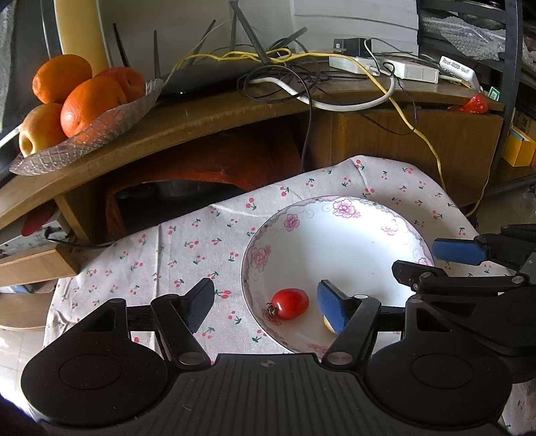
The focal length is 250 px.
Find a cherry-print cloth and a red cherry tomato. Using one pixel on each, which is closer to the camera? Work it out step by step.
Cherry-print cloth: at (188, 241), depth ≈ 29.8 cm
Red cherry tomato: at (289, 303), depth ≈ 19.4 cm
Comparison: 19.4 < 29.8
Closer to the camera: red cherry tomato
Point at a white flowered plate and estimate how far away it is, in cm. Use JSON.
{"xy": [338, 252], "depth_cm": 25.2}
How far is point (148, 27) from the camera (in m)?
0.397
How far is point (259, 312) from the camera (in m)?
0.193
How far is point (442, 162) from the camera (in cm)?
35.9
